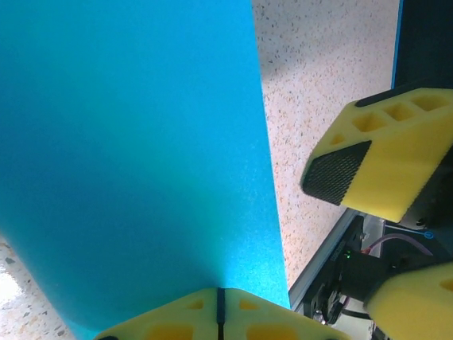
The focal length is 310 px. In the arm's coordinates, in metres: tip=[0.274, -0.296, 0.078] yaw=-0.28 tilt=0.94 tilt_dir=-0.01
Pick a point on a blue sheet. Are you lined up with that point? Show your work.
Blue sheet: at (136, 183)
Where the gripper would land if it went straight down: (97, 245)
Gap right in the picture ≈ -0.021 m, after correcting for the viewing angle (in raw pixels, the point is right of the landing spot)
Gap up in the picture ≈ 0.040 m
Picture right, in the arm's axes = (cos(yaw), sin(yaw)) = (cos(-0.28), sin(-0.28)) = (0.961, -0.276)
Picture up, in the arm's axes = (-sin(yaw), cos(yaw)) = (0.276, 0.961)
Move = gap right * picture right + gap up * picture up = -0.021 * (0.961, -0.276) + 0.040 * (0.276, 0.961) = (-0.009, 0.044) m
Target = tip + move = (0.274, -0.296) + (-0.009, 0.044) = (0.265, -0.252) m
Distance to move = sqrt((-0.009)^2 + 0.044^2) = 0.045 m
Lined up (within 0.02 m)? 0.045 >= 0.02, so no
